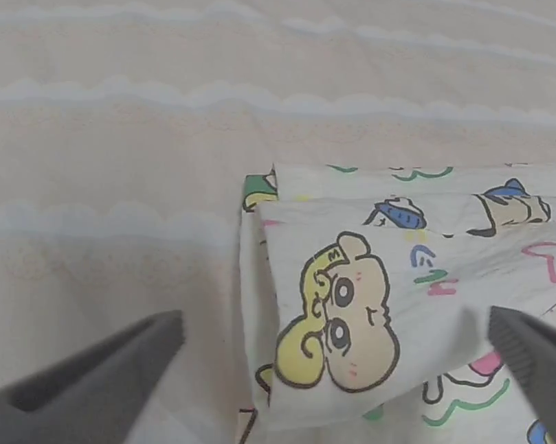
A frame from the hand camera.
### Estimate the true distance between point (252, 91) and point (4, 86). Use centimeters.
15.1 cm

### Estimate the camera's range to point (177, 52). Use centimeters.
19.7 cm

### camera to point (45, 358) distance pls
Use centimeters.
12.4 cm

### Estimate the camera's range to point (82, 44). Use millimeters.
195 mm

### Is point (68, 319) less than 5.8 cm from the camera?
no

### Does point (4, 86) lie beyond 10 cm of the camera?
yes

